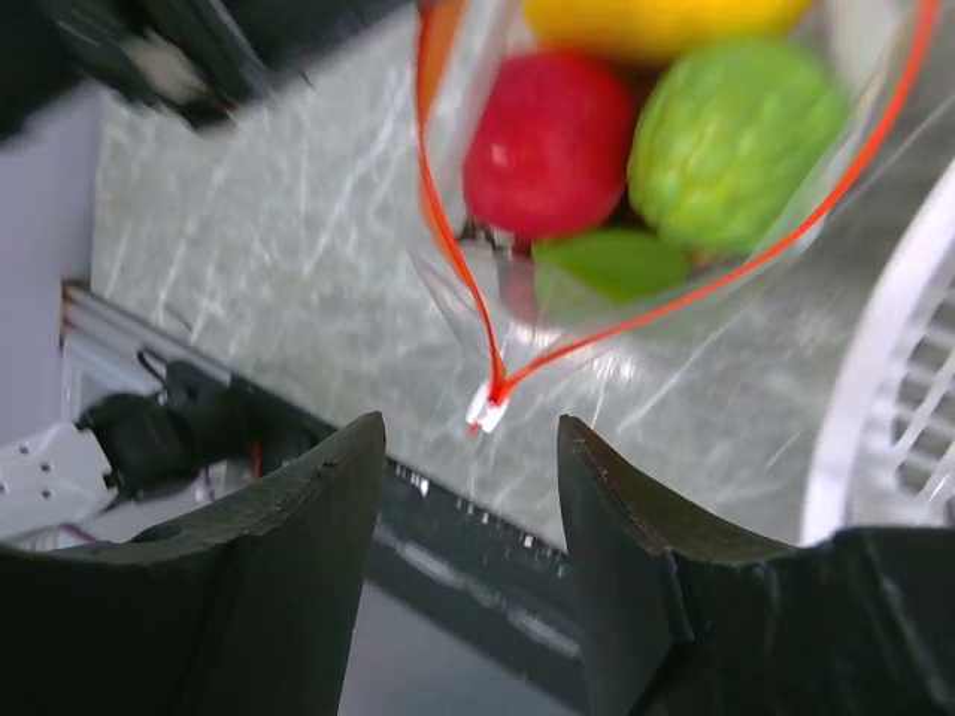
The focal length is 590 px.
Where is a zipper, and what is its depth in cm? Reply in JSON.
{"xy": [436, 48], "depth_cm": 16.3}
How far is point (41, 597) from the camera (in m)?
0.041
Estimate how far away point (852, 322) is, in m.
0.327
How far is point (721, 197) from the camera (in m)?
0.196
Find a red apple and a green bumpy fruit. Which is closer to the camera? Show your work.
Red apple: at (545, 163), depth ≈ 22.4 cm
Green bumpy fruit: at (743, 115), depth ≈ 18.6 cm
Comparison: 18.6 < 22.4
Answer: green bumpy fruit
